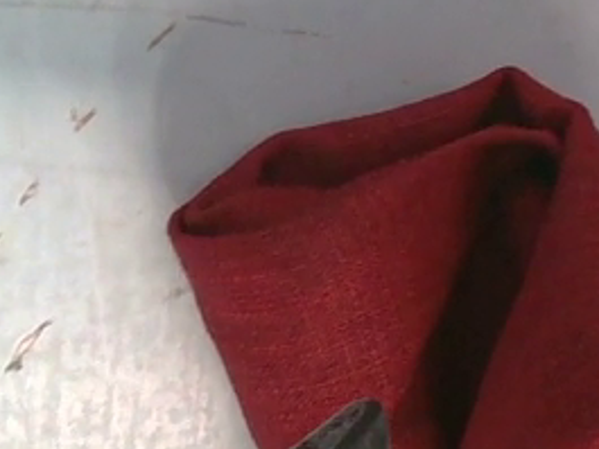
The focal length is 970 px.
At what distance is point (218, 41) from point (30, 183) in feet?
0.13

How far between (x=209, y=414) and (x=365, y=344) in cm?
4.1

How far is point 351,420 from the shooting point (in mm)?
140

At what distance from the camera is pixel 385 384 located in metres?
0.20

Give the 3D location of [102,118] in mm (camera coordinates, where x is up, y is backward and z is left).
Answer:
(18, -183, 32)

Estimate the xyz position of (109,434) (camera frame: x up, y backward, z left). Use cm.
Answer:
(-4.2, -20.5, 3.6)

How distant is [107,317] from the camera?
0.20 m

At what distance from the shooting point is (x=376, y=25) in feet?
0.64

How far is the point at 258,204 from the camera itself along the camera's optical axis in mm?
185

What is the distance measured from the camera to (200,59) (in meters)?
0.19

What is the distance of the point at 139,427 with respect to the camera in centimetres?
20.7

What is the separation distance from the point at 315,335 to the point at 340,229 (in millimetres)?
21

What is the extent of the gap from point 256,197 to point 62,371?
5.0 cm

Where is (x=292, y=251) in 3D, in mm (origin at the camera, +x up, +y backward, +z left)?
(-5, -179, 0)

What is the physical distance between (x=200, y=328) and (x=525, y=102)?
8.0 cm

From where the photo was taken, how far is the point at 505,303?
20.1cm

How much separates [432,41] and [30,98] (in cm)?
7.4

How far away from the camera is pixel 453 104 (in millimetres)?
199
